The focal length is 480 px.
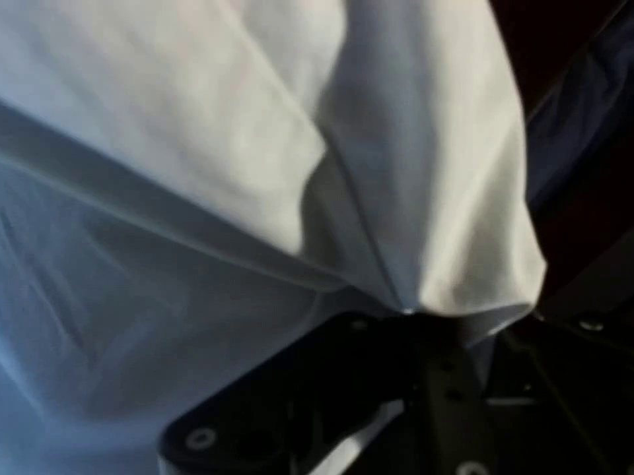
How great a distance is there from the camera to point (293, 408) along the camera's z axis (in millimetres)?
95

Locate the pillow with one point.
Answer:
[220,132]

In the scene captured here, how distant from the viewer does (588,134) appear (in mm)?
519

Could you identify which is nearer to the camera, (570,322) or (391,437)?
(391,437)

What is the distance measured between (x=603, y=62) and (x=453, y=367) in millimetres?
501

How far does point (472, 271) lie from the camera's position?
0.133 m

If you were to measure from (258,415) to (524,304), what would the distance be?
0.075 meters

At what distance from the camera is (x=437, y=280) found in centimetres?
12.9

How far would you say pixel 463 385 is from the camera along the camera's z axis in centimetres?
9.0

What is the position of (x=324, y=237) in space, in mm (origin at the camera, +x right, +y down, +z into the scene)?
(2, 0, 148)

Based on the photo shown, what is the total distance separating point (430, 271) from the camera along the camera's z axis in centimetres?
12.8

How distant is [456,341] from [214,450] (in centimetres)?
5.5

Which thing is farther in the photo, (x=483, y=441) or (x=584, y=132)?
(x=584, y=132)

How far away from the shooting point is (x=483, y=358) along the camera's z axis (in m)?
0.125

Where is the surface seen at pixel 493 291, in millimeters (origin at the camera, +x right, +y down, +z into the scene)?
(49, 15, 130)

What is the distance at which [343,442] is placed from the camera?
11.5cm

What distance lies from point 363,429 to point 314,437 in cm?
2.0

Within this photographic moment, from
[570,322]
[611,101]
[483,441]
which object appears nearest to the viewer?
[483,441]
